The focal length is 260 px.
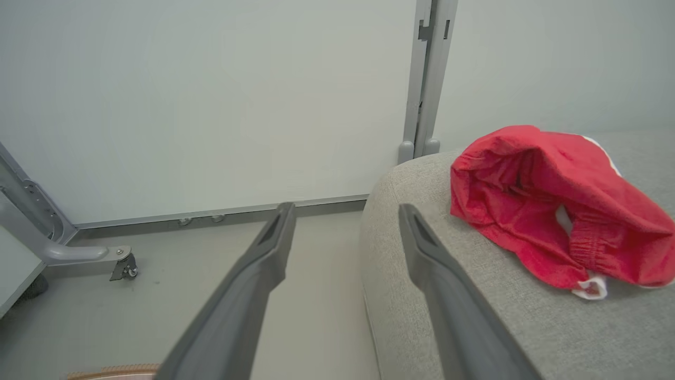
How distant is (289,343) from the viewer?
50.5 centimetres

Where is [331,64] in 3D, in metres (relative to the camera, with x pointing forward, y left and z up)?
(0.538, 0.011, 0.259)

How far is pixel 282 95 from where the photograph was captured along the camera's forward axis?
0.564 metres

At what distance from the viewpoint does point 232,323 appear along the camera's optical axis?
0.061 m

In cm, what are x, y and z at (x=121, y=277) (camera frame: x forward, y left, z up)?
(59.8, 51.4, -21.3)

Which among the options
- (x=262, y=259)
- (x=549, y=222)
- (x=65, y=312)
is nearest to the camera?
(x=262, y=259)

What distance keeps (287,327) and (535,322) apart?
0.468 meters

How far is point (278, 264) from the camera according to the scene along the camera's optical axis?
0.084 m

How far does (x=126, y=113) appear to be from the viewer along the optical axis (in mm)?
548

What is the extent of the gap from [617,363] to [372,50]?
1.838 ft

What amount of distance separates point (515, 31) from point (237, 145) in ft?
2.171

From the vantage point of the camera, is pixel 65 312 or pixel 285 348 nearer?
pixel 285 348

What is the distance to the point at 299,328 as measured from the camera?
52.9 cm

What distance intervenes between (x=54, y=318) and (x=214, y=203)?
44.5cm

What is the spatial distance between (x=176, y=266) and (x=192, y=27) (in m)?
0.566

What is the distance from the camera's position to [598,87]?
24.08 inches

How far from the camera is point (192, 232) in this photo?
77.1cm

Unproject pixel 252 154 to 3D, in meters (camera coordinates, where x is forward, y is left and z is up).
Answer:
(0.638, 0.209, 0.083)

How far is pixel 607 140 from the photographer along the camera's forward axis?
0.367 m

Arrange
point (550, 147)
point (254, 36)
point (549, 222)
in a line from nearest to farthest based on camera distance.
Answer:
point (550, 147) → point (549, 222) → point (254, 36)

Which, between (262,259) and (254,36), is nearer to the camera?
(262,259)

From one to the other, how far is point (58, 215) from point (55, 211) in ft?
0.047

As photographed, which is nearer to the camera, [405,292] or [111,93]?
[405,292]
